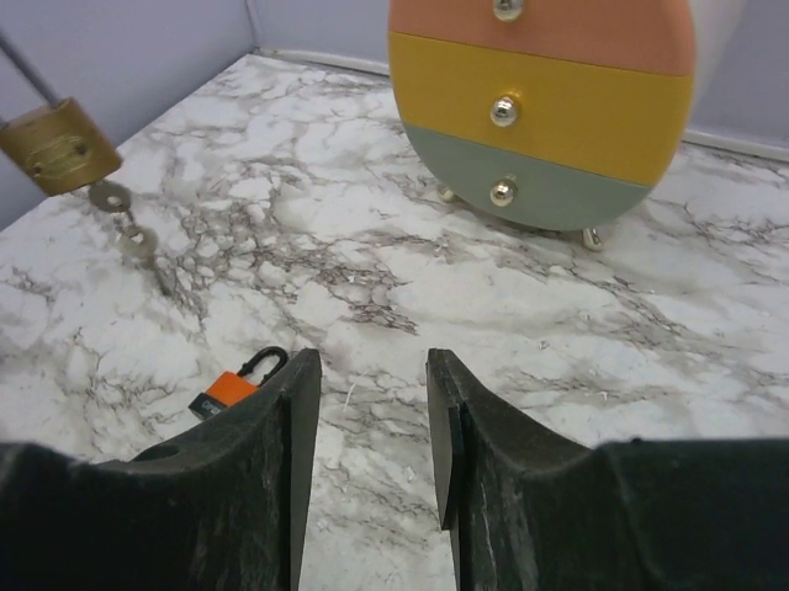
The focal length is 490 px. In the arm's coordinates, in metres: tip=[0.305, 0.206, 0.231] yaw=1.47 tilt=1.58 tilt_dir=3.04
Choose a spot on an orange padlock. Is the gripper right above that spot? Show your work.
Orange padlock: pixel (231, 388)
Where the gripper would land: (439, 536)
Gap right in the picture ≈ -0.155 m
Gap up in the picture ≈ 0.111 m
Picture right, in the arm's axes = (cos(yaw), sin(yaw)) = (cos(1.47), sin(1.47)) = (0.101, 0.995)
Picture up, in the arm's axes = (-sin(yaw), cos(yaw)) = (-0.995, 0.101)
Move = gap right · picture right + gap up · picture up = -0.155 · (0.101, 0.995) + 0.111 · (-0.995, 0.101) = (-0.126, -0.143) m
Target = tip + move = (0.305, 0.206) + (-0.126, -0.143) = (0.179, 0.063) m
Distance to move = √((-0.126)² + (-0.143)²) = 0.191 m
Lined up (within 0.02 m)? 0.191 ≥ 0.02, so no
